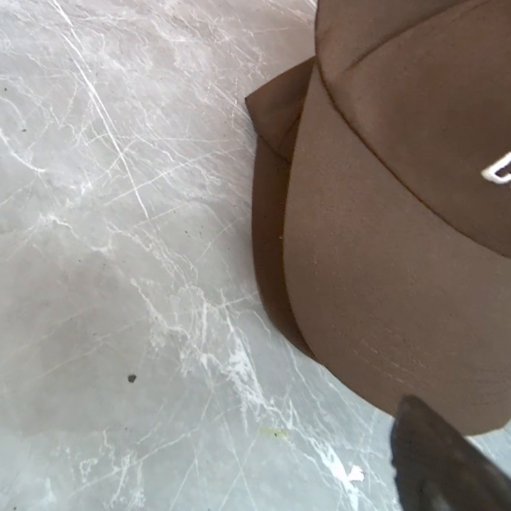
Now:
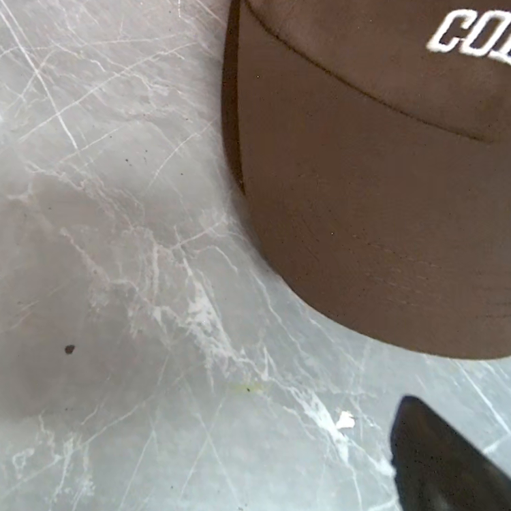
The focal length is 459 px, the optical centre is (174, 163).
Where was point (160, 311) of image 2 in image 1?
[206, 357]
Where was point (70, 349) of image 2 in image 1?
[132, 379]
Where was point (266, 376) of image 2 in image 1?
[291, 425]
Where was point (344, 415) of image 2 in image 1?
[355, 469]
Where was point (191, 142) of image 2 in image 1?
[237, 224]
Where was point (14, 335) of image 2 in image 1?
[88, 360]
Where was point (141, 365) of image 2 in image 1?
[188, 400]
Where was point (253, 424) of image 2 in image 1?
[278, 464]
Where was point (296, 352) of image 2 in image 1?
[315, 408]
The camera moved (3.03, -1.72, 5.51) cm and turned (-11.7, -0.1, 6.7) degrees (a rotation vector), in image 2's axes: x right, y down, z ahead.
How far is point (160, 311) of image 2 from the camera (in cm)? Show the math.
Same point in image 1: (206, 357)
Lens distortion: small, but non-square pixels can throw off triangulation
Depth by eye ≈ 19.2 cm
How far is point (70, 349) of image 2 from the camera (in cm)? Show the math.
Same point in image 1: (132, 379)
Lens distortion: small, but non-square pixels can throw off triangulation
Depth by eye ≈ 18.3 cm
